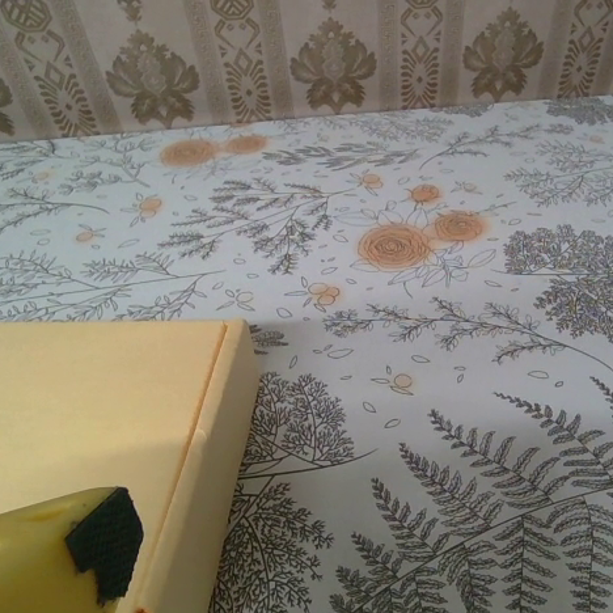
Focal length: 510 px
tool tip to the orange paper box at (x=92, y=406) along axis (centimeters): 6.5
side shift to align with the orange paper box at (x=92, y=406) (centimeters): left by 9.3
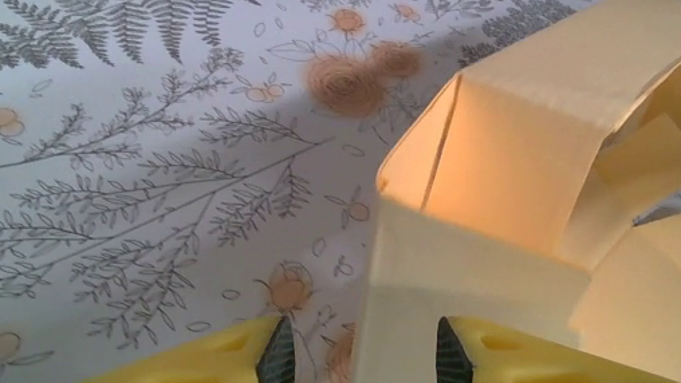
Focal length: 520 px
tool tip to the paper box at (x=511, y=149) along axis (centimeters): 4.0
side shift to align with the paper box at (x=511, y=149) (centimeters): right by 3.4
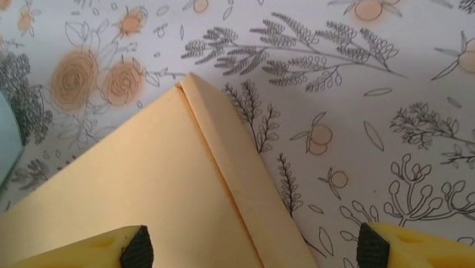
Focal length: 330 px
tool tip to the box at (x=147, y=199) along axis (centimeters): 2.8
side shift to align with the box at (x=147, y=199) (centimeters): left by 4.0
